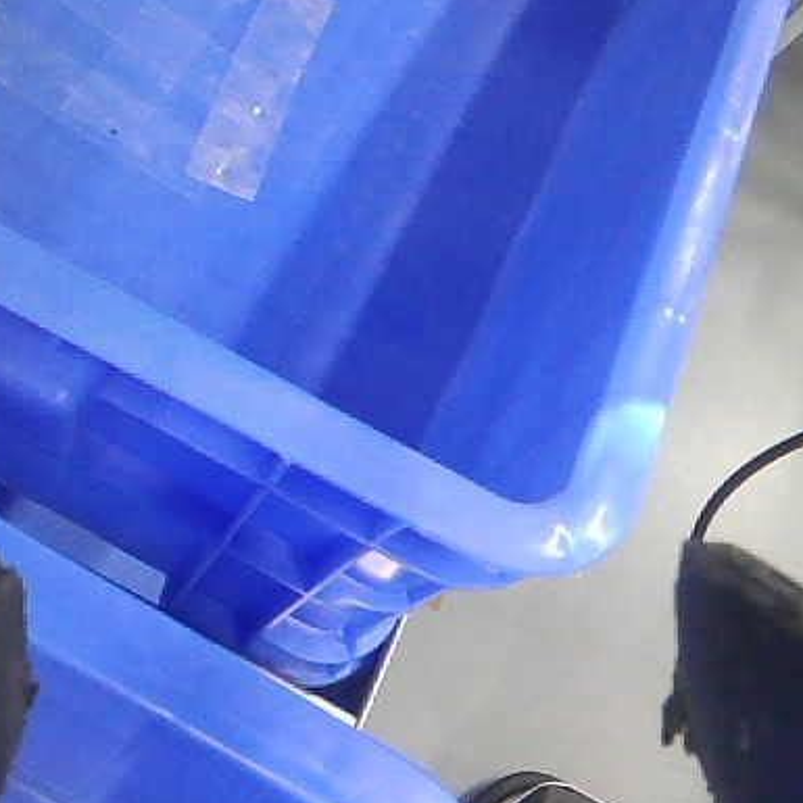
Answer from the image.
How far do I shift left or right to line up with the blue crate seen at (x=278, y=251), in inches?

Maybe 0.8 in to the left.

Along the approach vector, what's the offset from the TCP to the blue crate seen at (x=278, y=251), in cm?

Approximately 30.5 cm.

